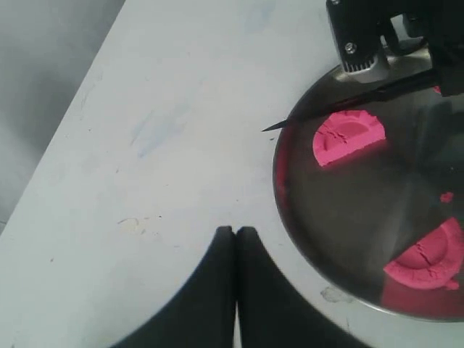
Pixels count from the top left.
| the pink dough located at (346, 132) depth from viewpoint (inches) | 14 |
